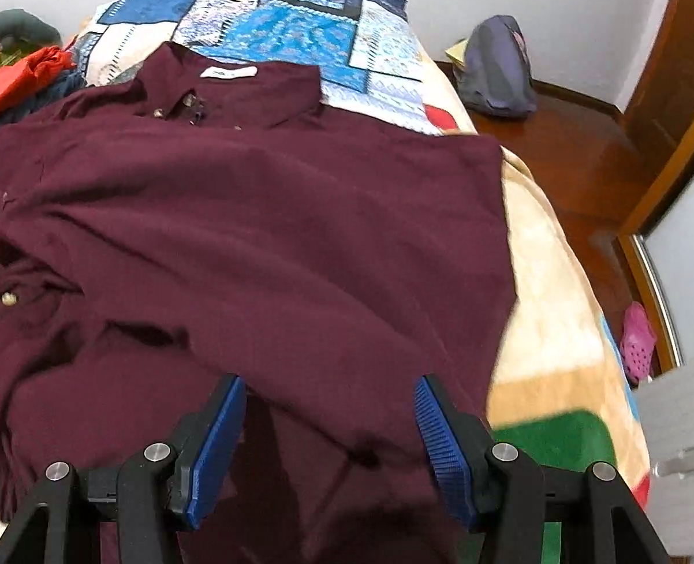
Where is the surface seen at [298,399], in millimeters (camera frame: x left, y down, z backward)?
(19, 46, -134)

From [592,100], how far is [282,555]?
220.6cm

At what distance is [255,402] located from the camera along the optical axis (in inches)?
5.45

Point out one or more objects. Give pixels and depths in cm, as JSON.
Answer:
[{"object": "patchwork quilt", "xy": [314, 23], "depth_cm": 49.7}, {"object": "grey bag", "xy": [496, 69], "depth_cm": 113.9}]

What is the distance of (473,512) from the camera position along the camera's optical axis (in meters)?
0.060

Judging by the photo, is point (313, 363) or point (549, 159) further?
point (549, 159)

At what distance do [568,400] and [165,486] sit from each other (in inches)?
8.82

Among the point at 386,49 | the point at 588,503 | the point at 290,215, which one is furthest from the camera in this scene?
the point at 386,49

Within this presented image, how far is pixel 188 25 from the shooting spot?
0.533 meters

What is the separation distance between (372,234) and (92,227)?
0.586 feet

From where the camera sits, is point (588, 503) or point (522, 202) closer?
point (588, 503)

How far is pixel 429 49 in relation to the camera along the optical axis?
4.353ft

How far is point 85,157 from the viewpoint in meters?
0.221

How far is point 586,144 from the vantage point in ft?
4.145

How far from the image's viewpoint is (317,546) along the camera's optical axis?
0.373 ft

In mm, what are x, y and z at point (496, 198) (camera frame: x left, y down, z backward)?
(-114, -64, -250)

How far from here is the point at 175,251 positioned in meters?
0.175

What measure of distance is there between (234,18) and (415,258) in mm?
571
